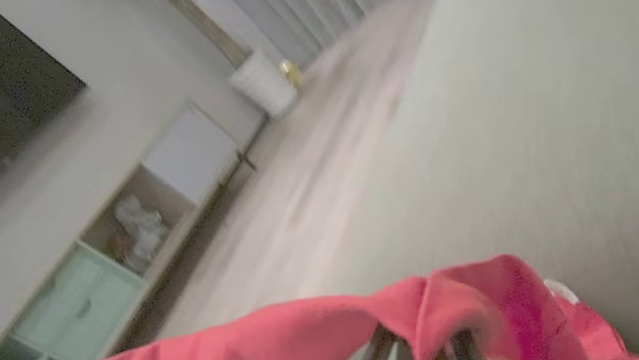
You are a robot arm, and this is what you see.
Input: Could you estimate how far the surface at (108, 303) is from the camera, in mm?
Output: about 2152 mm
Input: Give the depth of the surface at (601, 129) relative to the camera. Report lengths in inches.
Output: about 13.9 in
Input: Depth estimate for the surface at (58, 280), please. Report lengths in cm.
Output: about 209.2 cm
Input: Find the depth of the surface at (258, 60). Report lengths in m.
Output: about 3.441 m
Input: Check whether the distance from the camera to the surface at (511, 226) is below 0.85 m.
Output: yes
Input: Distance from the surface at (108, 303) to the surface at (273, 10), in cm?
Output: about 257.4 cm
